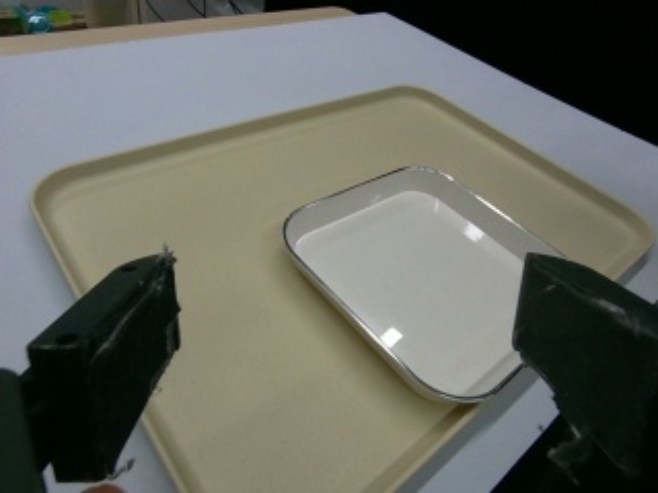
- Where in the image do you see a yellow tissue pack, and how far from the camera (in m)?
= no yellow tissue pack visible
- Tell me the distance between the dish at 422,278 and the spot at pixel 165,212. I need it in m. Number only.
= 0.170
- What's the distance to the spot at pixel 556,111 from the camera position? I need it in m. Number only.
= 0.512
